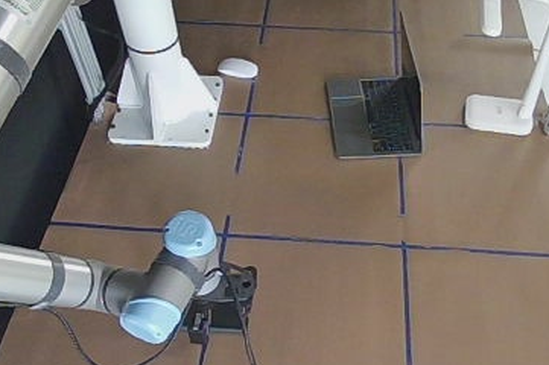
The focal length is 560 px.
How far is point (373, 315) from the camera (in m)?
1.137
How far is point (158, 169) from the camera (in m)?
1.365
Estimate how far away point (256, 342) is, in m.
1.103
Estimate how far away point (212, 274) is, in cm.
90.2
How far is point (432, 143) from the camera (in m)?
1.419
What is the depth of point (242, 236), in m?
1.256
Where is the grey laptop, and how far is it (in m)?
(371, 117), 1.466 m
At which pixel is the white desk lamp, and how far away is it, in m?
(498, 114), 1.449 m
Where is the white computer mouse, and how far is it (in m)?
(231, 67), 1.564 m
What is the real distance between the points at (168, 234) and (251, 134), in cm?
68.1
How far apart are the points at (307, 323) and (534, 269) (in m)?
0.503
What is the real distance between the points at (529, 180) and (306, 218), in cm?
55.1
